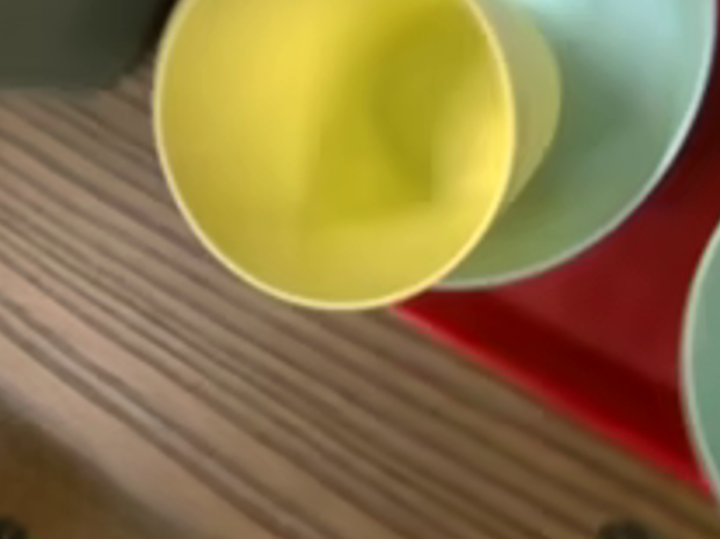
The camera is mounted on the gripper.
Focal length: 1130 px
Q1. Of the spot at (15, 453) and the spot at (464, 161), which sits deeper in the scene?
A1. spot at (15, 453)

Q2. Of the spot at (238, 519) and the spot at (627, 102), which sits deeper in the scene?
A2. spot at (238, 519)

Q3. please estimate depth for the spot at (50, 206)
(Unit: centimeters) Just the number.
A3. 35.5

Q4. Can you tell how far the spot at (113, 255) is from the camera in centimeters? Just the number.
A4. 34.9

Q5. How far is the spot at (15, 453) from the spot at (238, 519) in centimeters? Just the number.
A5. 8.4

Q6. Need depth of the spot at (471, 499) from the camera. (Unit: centimeters) Just the number.
A6. 31.6

